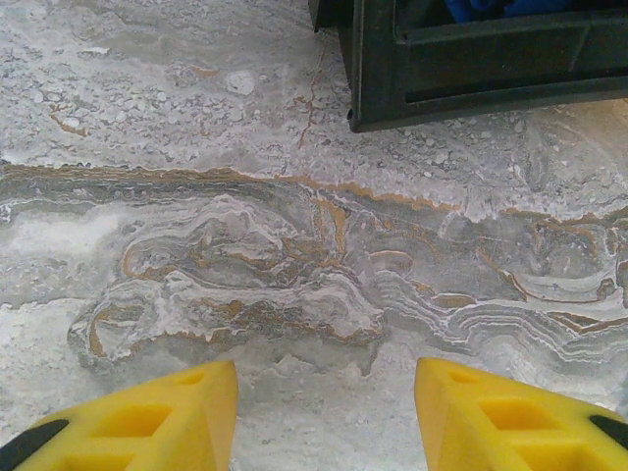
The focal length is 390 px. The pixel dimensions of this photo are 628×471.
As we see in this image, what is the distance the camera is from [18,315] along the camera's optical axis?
124mm

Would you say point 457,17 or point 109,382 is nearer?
point 109,382

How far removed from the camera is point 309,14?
0.15 meters

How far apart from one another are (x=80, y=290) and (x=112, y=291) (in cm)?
1.0

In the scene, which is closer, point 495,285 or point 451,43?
point 451,43

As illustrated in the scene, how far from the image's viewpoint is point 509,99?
0.12 meters

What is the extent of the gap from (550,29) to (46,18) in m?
0.17

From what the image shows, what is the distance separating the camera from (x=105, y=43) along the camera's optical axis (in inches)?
5.57

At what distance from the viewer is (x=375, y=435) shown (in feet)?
0.44

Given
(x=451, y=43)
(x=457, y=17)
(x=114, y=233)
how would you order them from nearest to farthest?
(x=451, y=43), (x=114, y=233), (x=457, y=17)

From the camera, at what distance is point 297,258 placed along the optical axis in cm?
13.9

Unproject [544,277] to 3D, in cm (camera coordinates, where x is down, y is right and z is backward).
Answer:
(1.6, 8.9, -15.0)

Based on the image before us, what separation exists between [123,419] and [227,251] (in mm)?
72

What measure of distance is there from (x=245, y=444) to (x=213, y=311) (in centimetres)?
4.5

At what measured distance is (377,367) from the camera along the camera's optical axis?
137mm

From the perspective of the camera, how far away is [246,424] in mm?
128

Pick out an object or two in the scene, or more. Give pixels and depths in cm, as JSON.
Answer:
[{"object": "black plastic bin", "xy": [471, 59], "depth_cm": 11.4}]

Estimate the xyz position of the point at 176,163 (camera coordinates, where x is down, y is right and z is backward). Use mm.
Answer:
(-26, -51, -138)
